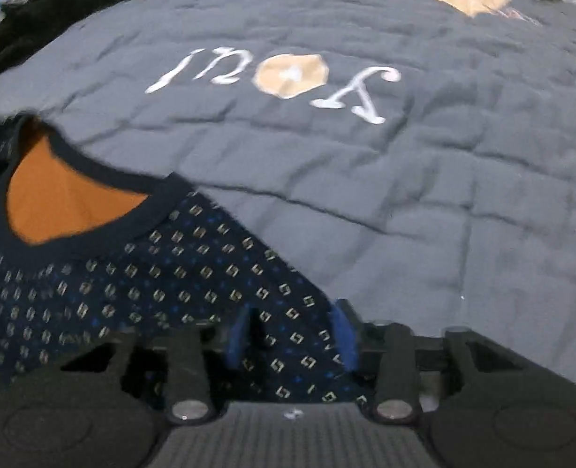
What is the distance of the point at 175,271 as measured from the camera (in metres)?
0.168

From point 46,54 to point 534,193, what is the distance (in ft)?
1.916

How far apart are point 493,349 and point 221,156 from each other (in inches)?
7.54

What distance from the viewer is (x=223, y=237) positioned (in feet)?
0.582

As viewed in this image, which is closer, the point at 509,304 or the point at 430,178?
the point at 509,304

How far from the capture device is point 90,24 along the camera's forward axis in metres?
0.392

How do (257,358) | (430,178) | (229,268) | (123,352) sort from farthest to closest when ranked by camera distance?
(430,178)
(229,268)
(257,358)
(123,352)

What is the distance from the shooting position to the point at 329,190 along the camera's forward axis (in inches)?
7.88

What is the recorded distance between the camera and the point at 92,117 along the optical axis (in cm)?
25.5

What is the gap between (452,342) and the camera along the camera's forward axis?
81 millimetres

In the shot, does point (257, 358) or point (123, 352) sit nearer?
point (123, 352)

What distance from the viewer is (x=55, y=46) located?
14.52 inches

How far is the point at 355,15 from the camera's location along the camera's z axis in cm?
32.8

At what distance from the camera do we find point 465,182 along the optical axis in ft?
0.640

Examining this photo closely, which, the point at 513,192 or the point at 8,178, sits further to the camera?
the point at 8,178

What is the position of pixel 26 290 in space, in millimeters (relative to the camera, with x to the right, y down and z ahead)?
(-154, 34, 161)

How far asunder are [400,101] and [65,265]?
0.817 feet

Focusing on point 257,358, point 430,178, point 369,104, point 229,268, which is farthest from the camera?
point 369,104

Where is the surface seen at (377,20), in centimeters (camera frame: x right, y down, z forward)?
(9.7, -23.3, 32.1)

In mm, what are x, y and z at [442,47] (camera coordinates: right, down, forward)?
(151, -182, 283)

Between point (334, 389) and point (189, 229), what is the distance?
0.109 m

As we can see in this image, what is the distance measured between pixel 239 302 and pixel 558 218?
0.647 feet

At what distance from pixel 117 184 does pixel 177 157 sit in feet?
0.149
